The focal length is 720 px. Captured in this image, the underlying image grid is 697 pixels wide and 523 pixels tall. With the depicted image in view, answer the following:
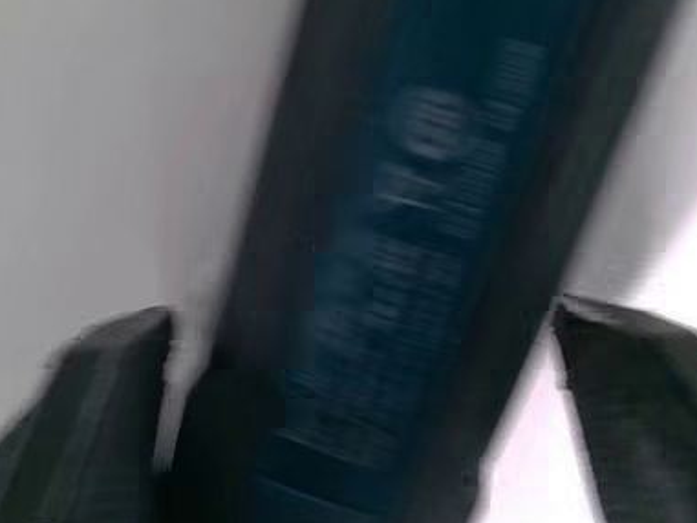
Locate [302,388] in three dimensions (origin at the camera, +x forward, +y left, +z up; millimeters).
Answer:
(76, 5, -14)

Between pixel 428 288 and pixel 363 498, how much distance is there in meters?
0.025

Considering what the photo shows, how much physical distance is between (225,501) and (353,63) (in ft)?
0.166

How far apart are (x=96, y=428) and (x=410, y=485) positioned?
35 mm

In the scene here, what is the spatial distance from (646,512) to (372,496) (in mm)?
29

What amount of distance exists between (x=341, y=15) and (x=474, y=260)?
0.090 ft

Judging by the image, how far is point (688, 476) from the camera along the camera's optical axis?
0.228 ft

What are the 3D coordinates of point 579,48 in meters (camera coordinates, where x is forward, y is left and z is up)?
(0.069, -0.022, 0.020)

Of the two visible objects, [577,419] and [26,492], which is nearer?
[26,492]

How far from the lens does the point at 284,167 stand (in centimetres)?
7.6

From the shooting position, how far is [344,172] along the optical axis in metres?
0.071

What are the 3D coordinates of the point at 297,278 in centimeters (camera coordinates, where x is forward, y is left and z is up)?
(7.5, 0.5, -0.2)

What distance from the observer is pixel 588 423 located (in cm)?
8.7

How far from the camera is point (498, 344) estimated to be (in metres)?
0.078

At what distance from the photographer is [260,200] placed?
0.260 ft

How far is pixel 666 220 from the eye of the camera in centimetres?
9.9

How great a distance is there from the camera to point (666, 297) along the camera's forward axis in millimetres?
102

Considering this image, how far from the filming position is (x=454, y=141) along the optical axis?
6.9 centimetres
